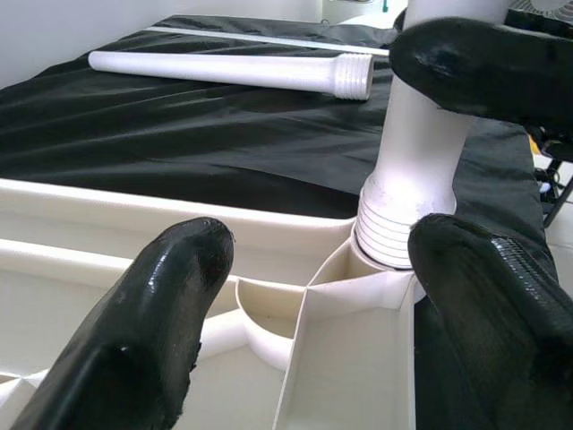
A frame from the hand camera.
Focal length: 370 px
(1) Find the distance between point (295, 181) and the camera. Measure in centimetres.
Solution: 34.5 cm
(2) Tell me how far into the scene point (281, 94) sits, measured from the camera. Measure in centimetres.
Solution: 48.2 cm
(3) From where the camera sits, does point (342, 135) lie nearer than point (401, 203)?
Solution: No
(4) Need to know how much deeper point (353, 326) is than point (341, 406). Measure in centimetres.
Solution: 3.0 cm
